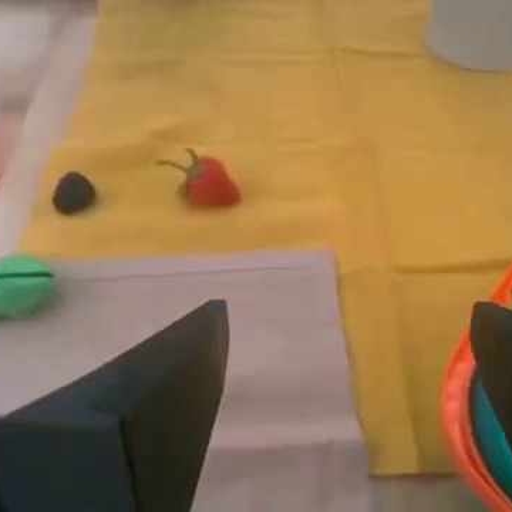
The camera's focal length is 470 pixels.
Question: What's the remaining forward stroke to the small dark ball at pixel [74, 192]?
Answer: Around 19.2 cm forward.

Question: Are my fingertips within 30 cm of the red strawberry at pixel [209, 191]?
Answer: Yes

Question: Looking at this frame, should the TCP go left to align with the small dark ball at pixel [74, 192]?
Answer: Yes

